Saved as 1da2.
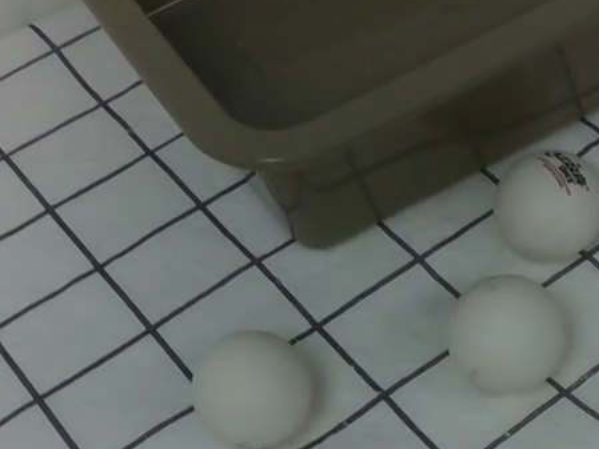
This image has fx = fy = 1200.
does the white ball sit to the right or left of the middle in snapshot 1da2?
right
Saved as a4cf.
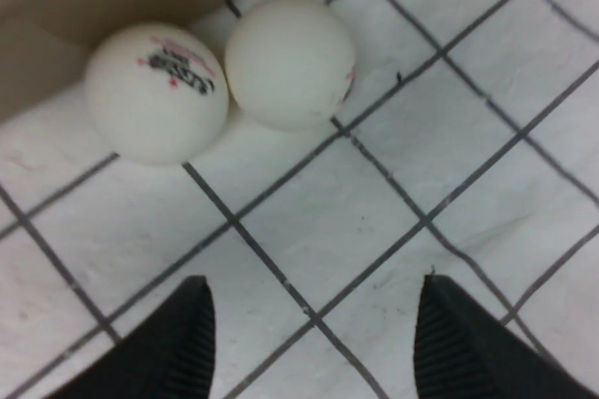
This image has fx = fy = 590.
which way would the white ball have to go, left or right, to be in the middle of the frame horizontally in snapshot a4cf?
right
